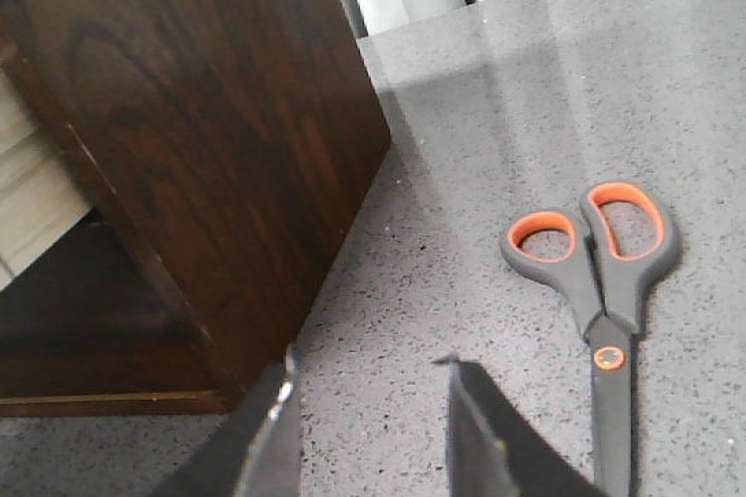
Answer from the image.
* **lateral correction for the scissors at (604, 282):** right
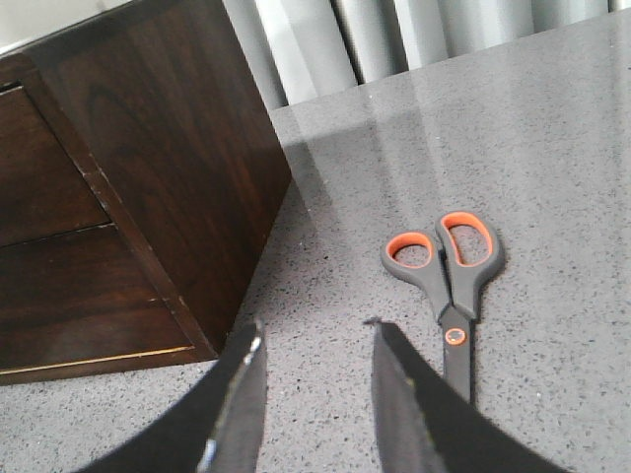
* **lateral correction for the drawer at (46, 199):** left
